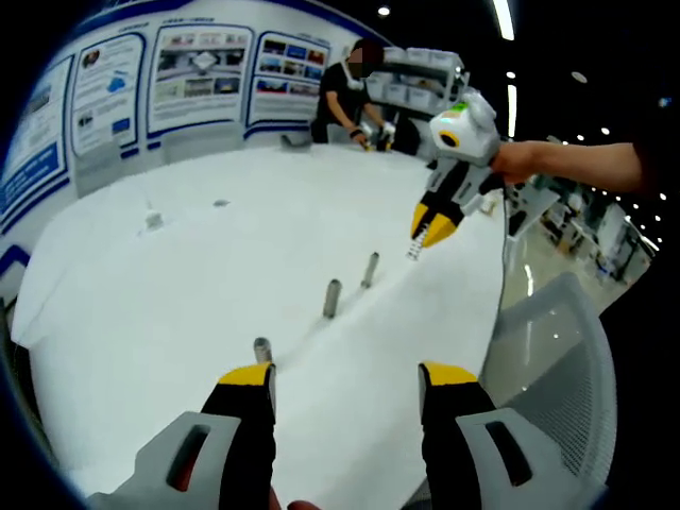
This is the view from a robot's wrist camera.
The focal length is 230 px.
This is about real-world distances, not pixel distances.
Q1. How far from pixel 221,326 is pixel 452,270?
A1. It comes to 16.2 in.

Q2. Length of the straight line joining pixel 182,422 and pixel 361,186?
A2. Straight line: 29.2 in.

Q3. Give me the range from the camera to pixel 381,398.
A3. 8.0 in.

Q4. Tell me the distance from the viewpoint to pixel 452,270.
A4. The depth is 16.4 in.

